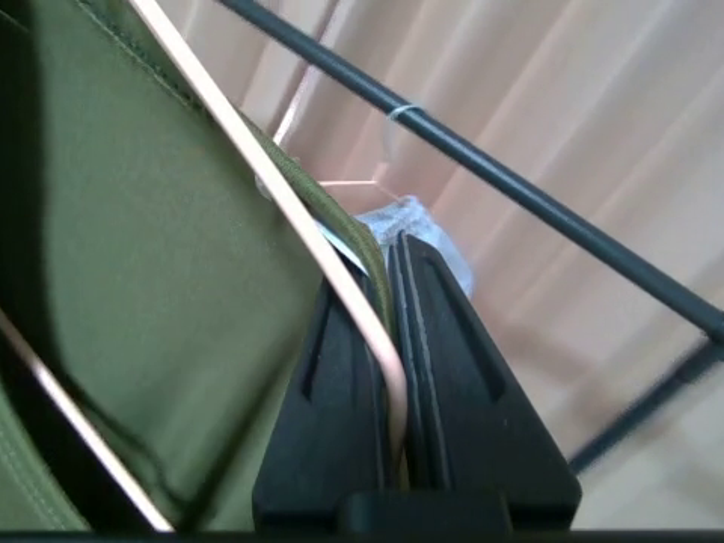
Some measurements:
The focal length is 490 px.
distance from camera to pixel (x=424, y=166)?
It's 25.6 inches away.

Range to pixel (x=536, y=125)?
That's 22.9 inches.

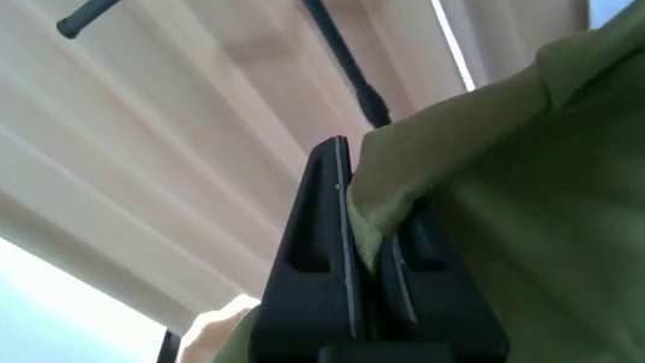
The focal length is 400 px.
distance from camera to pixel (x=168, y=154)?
It's 35.5 inches away.

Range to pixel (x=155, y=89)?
That's 30.7 inches.

